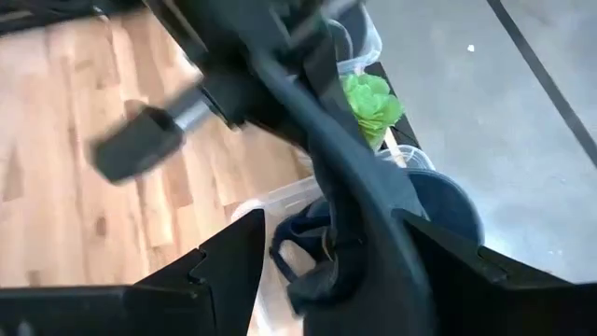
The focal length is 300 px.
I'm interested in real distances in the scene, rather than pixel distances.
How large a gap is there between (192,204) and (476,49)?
1659 mm

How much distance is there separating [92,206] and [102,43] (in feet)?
1.109

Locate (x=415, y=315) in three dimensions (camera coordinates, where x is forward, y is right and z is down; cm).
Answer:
(8.4, 3.1, 4.1)

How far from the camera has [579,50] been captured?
1.553 metres

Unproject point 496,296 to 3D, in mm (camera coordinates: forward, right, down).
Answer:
(57, 36, 24)

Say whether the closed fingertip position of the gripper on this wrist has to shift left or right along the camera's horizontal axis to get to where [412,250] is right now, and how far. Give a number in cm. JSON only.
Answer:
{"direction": "right", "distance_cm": 2.1}

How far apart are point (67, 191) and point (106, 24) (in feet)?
1.167

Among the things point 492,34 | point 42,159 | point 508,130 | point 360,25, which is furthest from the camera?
point 492,34

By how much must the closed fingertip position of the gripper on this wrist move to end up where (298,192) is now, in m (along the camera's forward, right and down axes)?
(0.249, -0.016, 0.010)

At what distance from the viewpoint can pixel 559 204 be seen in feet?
4.202

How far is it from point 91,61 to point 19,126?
0.570 ft

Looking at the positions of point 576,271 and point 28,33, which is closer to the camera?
point 28,33

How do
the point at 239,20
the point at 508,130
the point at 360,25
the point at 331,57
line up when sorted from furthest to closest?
1. the point at 508,130
2. the point at 360,25
3. the point at 331,57
4. the point at 239,20

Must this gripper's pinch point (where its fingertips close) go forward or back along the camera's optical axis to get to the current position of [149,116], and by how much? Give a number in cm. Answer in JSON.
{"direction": "forward", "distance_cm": 2.1}

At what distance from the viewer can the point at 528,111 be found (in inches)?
56.44

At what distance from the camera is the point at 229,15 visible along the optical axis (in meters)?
0.119

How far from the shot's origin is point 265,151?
53.3 cm

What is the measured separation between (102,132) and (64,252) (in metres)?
0.210

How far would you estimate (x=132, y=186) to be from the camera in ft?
1.675

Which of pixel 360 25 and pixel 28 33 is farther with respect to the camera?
pixel 28 33

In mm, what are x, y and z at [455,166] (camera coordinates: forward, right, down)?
(1341, 675, -10)

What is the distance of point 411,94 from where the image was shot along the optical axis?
1.466 m

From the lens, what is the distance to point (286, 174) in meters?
0.520

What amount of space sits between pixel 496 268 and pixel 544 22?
2.159 metres

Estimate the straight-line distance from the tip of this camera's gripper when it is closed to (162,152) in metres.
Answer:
0.081

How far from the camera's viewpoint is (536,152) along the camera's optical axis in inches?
53.65
